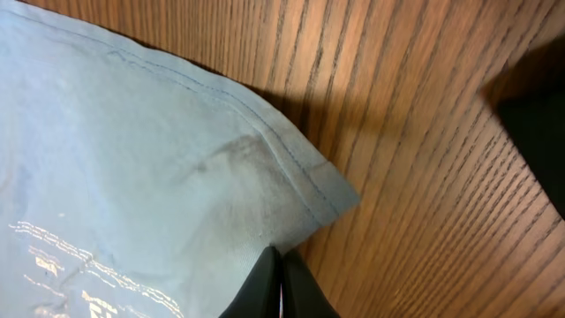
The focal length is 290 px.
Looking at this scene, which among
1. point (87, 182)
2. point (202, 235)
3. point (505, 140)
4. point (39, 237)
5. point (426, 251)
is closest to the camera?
point (505, 140)

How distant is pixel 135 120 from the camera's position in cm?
19.8

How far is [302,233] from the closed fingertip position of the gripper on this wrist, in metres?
0.10

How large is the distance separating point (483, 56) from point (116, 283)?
1.248 feet

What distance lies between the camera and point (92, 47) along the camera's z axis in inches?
7.23

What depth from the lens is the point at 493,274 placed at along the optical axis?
0.15 metres

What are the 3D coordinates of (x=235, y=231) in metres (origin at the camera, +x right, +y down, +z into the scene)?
(-0.033, 0.054, 0.210)

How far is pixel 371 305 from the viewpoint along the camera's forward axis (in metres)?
0.20

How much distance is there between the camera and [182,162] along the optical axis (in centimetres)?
19.9

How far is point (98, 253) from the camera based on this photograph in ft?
0.99

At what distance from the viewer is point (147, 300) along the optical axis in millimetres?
311

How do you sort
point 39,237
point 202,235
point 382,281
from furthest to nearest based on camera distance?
1. point 39,237
2. point 202,235
3. point 382,281

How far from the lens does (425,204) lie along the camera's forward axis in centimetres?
15.1

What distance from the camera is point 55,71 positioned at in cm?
20.5

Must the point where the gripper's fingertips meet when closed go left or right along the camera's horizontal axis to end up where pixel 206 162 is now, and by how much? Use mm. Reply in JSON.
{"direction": "left", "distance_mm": 49}

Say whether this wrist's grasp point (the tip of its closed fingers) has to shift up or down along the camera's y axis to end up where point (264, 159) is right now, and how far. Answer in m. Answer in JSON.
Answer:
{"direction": "up", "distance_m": 0.034}

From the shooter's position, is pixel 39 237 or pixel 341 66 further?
pixel 39 237

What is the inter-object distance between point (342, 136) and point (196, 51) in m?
0.09

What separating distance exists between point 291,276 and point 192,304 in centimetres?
25.4

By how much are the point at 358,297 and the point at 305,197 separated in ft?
0.28

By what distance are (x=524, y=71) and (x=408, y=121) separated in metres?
0.05

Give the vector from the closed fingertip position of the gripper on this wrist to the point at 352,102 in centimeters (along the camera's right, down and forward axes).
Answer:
(3.6, -6.2, 4.7)

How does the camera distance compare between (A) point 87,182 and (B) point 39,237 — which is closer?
(A) point 87,182

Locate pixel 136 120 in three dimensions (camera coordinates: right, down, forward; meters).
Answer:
(-0.099, -0.026, 0.197)

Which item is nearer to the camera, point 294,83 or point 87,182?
point 294,83

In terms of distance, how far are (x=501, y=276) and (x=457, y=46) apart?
0.414 feet

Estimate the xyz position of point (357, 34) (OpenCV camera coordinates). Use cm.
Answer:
(3.5, -5.5, 12.7)
